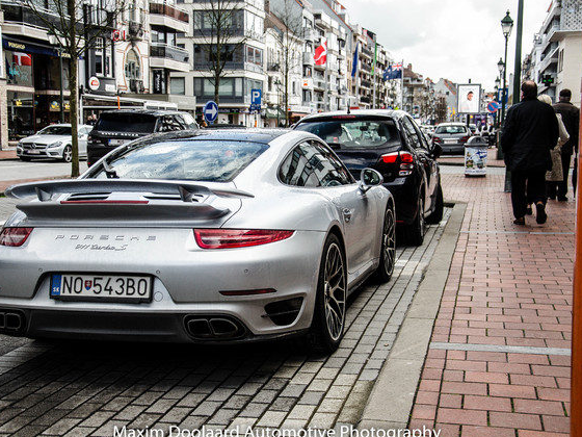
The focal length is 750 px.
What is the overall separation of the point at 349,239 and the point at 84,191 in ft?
6.72

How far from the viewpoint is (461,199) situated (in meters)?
14.8

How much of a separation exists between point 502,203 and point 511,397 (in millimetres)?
10487

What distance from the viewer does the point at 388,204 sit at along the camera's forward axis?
23.0 feet

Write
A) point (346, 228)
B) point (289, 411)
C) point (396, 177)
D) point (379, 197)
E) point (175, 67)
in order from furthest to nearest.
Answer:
point (175, 67), point (396, 177), point (379, 197), point (346, 228), point (289, 411)

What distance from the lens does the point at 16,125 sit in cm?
4108

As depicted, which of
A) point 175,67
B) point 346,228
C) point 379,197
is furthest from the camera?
point 175,67

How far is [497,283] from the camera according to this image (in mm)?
6619

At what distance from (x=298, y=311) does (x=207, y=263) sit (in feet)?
2.21

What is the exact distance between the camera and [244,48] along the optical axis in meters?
74.7

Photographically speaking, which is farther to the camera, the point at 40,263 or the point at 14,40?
the point at 14,40

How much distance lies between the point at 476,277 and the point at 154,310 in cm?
389

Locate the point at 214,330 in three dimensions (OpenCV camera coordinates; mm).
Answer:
(-404, 590, 3932)

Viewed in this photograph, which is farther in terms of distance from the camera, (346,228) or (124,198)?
(346,228)

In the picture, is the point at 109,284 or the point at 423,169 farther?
the point at 423,169

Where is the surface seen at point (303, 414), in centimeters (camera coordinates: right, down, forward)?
(6, 95, 363)

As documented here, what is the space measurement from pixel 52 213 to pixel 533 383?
276 centimetres

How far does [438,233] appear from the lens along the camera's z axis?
34.7ft

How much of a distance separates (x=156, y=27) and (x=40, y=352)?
5628 centimetres

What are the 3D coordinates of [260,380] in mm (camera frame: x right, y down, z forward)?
(-172, 909, 4189)

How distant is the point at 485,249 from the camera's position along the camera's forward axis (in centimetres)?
851

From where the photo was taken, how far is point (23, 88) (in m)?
40.7

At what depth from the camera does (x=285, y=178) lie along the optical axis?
480 centimetres
